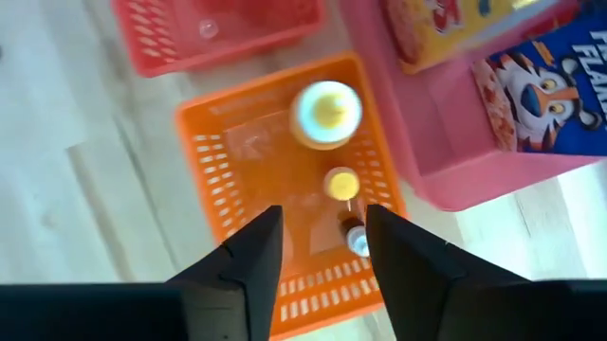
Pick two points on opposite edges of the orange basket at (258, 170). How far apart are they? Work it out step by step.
True size ~ 15.1 cm
Edge pixels: (263, 78), (343, 319)
Apparent size = sqrt((343 - 263)**2 + (319 - 78)**2) = 254 px
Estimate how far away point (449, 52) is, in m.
0.18
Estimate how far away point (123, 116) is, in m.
0.23
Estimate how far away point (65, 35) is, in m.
0.23
